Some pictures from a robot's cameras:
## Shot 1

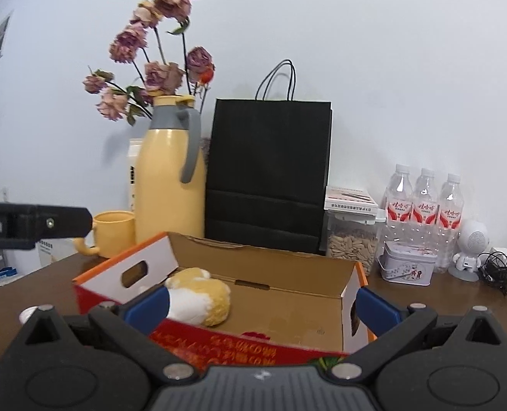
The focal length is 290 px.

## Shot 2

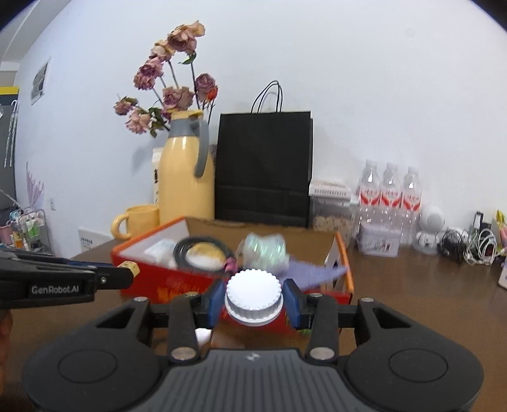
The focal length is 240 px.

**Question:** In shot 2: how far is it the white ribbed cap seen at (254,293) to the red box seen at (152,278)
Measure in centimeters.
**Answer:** ~20.5 centimetres

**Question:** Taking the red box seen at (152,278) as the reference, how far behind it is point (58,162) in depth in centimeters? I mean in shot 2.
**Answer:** ~76.1 centimetres

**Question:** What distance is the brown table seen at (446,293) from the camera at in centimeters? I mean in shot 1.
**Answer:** ~44.5 centimetres

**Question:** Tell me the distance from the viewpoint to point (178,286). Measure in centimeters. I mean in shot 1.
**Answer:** ~34.2 centimetres

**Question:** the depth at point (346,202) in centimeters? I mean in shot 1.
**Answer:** ~48.2 centimetres

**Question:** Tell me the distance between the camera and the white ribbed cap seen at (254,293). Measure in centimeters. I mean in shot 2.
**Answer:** ~13.1 centimetres

